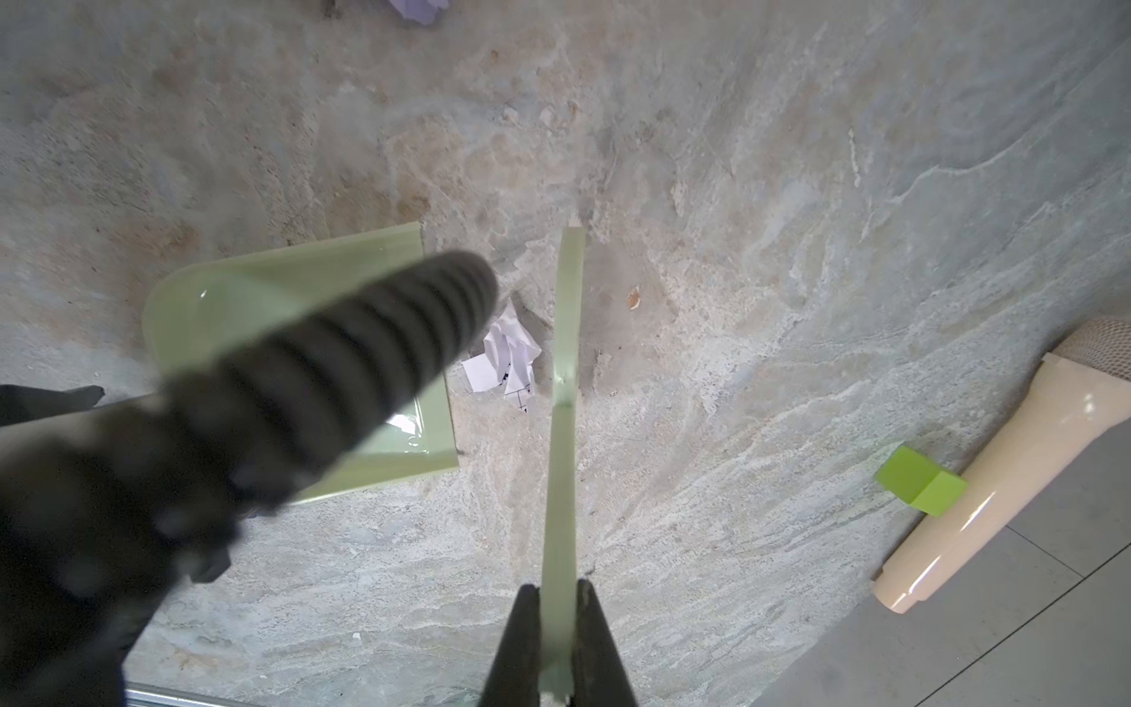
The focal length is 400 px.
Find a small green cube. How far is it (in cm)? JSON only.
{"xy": [920, 481], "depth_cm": 26.5}
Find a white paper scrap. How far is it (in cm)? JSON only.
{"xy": [511, 355], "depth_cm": 22.5}
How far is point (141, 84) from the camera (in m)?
0.160
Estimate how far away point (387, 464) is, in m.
0.244
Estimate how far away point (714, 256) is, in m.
0.215
